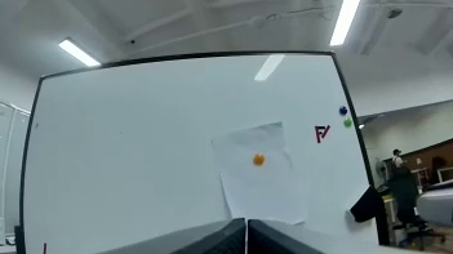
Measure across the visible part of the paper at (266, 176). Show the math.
Real size ≈ 22.2 cm
Opposite edges: (222, 189), (294, 169)
Size in pixels = √((294 - 222)² + (189 - 169)²) = 75 px
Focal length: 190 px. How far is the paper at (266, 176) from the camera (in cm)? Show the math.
Distance = focal length · real size / size in pixels = 190 · 22.2 / 75 = 56.2 cm
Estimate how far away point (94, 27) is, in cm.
243.5
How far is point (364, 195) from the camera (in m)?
0.554
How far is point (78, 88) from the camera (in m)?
0.586
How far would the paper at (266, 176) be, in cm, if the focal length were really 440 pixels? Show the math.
Distance = focal length · real size / size in pixels = 440 · 22.2 / 75 = 130.2 cm
